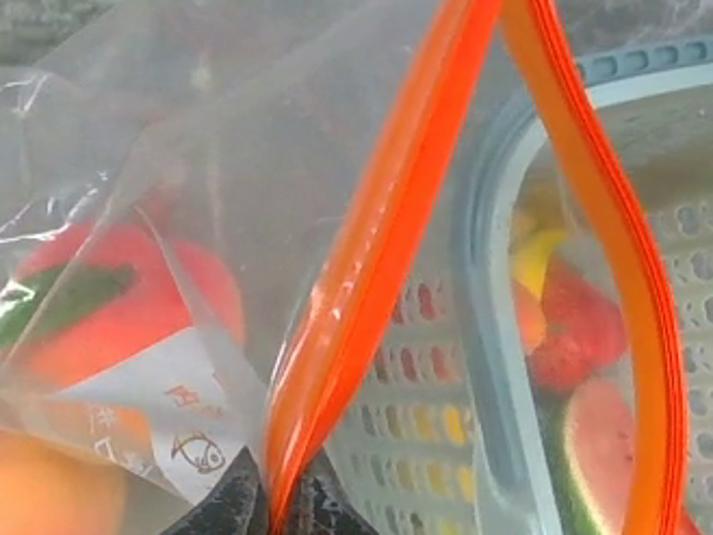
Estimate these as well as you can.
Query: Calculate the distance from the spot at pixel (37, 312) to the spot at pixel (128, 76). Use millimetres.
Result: Around 119 millimetres.
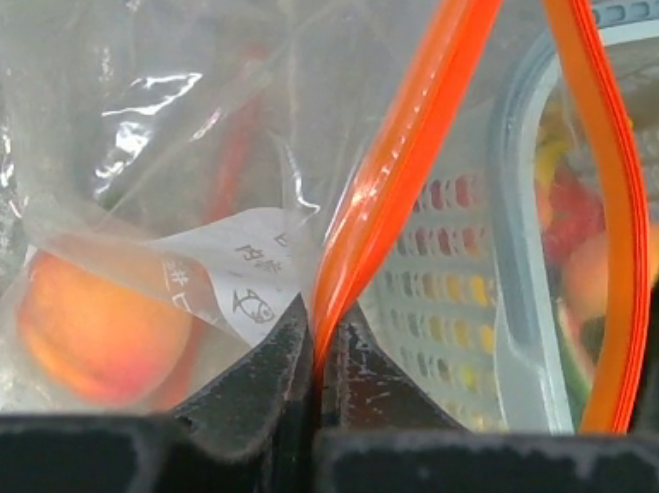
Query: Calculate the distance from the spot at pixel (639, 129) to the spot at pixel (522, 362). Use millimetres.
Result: Around 207 millimetres.
